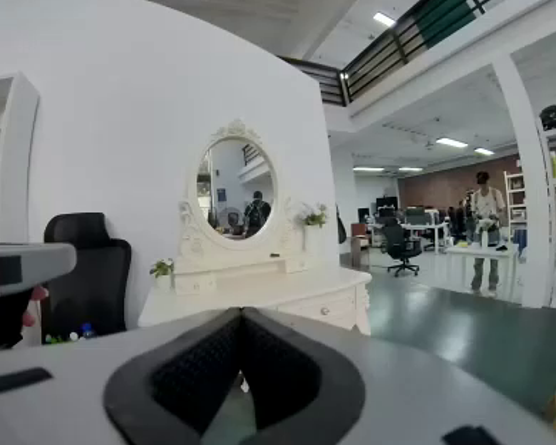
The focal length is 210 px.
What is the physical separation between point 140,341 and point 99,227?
1.07m

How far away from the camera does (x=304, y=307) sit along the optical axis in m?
0.81

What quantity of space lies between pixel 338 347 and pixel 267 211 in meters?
1.16

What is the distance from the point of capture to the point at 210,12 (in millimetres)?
3026

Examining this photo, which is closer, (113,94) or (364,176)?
(113,94)

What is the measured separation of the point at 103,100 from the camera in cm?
84.5

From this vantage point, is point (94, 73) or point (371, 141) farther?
point (371, 141)

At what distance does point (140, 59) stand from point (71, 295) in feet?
4.47

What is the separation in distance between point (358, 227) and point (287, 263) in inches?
184.79

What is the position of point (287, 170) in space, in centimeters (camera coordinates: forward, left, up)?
(127.3, -5.9, 31.2)

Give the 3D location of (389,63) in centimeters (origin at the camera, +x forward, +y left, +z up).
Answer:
(270.5, -182.1, 239.5)

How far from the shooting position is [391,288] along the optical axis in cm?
335.5

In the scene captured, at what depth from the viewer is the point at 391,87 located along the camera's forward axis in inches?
101.24

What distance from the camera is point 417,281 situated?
11.880 feet

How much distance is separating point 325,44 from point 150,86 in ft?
16.43

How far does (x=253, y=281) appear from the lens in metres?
0.99

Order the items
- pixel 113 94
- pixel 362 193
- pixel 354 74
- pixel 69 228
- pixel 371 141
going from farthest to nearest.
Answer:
pixel 362 193 > pixel 371 141 > pixel 354 74 > pixel 113 94 > pixel 69 228

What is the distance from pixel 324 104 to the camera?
10.947ft

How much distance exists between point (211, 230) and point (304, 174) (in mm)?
669

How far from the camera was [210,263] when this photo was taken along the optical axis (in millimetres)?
1051

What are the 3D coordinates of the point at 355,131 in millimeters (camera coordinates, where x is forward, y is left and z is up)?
(3562, -1403, 1567)

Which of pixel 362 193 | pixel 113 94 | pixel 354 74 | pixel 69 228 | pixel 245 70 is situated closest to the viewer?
pixel 69 228

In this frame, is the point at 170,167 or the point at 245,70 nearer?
the point at 170,167
